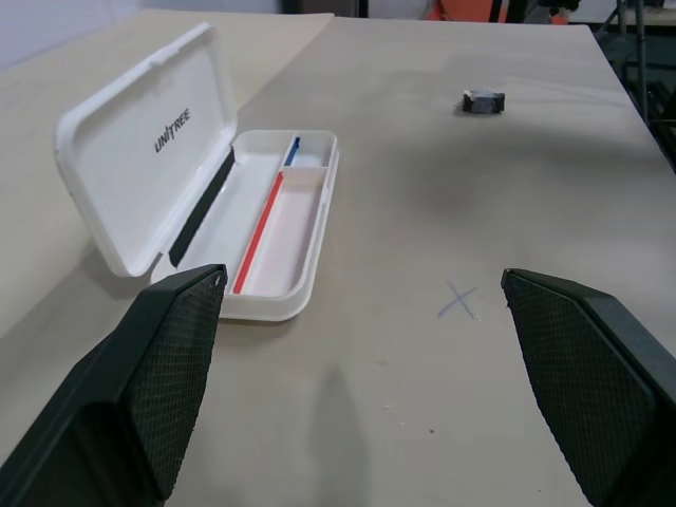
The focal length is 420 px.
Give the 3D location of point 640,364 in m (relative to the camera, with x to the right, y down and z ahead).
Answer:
(0.046, 0.016, 0.062)

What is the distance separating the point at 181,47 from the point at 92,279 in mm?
151

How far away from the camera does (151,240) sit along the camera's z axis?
8.91 inches

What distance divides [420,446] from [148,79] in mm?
217

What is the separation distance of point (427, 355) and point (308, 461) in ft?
0.239

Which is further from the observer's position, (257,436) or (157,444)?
(257,436)

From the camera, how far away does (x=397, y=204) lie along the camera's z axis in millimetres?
289

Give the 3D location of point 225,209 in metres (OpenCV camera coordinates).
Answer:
(-0.080, -0.033, 0.298)

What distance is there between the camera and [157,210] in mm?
233

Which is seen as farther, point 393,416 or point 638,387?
point 393,416

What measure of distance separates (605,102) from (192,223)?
0.398 meters

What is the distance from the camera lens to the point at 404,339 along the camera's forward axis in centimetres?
20.8

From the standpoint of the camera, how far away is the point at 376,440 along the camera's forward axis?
17.3cm

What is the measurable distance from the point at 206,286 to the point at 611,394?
0.259ft

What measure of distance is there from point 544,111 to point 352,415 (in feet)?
1.147

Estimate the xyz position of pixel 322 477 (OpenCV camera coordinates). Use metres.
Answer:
(-0.006, 0.088, 0.163)

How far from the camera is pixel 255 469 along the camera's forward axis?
0.545 feet

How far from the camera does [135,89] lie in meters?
0.200

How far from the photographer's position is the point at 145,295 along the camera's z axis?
7.7 centimetres

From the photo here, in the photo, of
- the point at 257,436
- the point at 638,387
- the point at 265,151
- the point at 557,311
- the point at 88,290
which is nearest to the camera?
the point at 638,387

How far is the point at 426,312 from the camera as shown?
8.58 inches

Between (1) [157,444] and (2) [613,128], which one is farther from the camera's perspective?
(2) [613,128]

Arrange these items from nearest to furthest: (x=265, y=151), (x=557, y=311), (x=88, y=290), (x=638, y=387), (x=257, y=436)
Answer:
1. (x=638, y=387)
2. (x=557, y=311)
3. (x=257, y=436)
4. (x=88, y=290)
5. (x=265, y=151)
